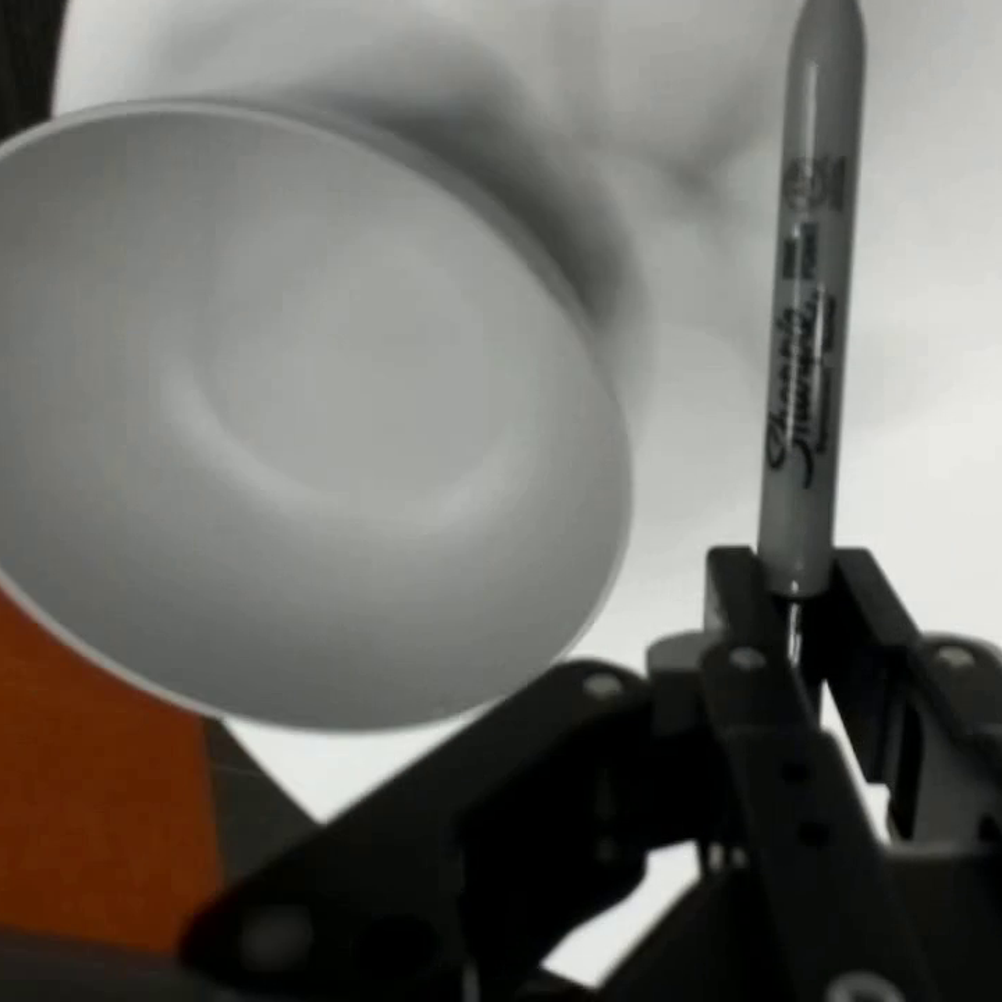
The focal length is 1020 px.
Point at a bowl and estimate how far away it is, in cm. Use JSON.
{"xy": [301, 418], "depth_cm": 30.3}
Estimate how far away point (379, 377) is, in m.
0.294
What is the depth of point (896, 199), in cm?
26.7
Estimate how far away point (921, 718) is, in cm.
12.0
